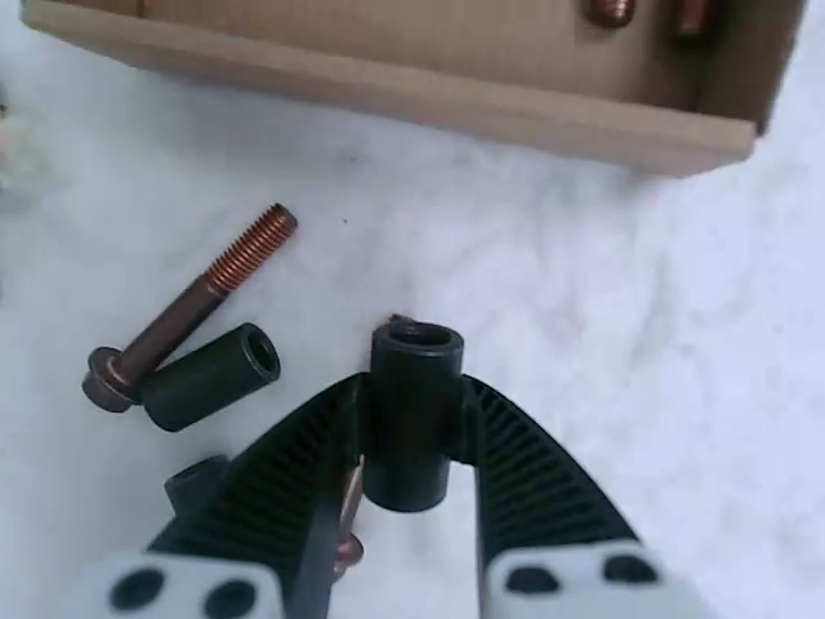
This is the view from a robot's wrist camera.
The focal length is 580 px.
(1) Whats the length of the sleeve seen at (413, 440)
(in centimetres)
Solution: 4.1 centimetres
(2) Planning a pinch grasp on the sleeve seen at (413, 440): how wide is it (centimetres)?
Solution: 1.9 centimetres
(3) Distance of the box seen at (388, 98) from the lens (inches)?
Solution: 4.9 inches
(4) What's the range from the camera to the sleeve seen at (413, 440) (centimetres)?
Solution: 12.0 centimetres
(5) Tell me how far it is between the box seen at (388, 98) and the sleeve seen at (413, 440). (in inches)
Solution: 2.9 inches
